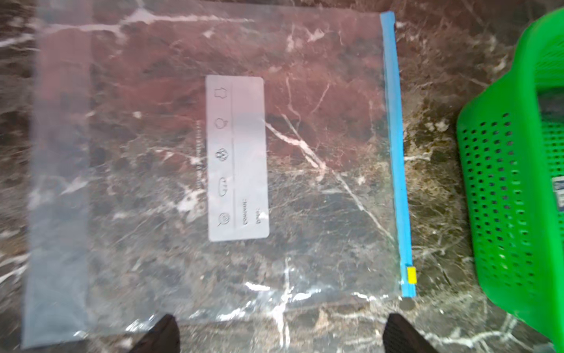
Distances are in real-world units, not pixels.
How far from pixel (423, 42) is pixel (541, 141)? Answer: 6.3 inches
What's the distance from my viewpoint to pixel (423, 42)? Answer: 11.4 inches
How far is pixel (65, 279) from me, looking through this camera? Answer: 8.1 inches
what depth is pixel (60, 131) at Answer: 8.5 inches
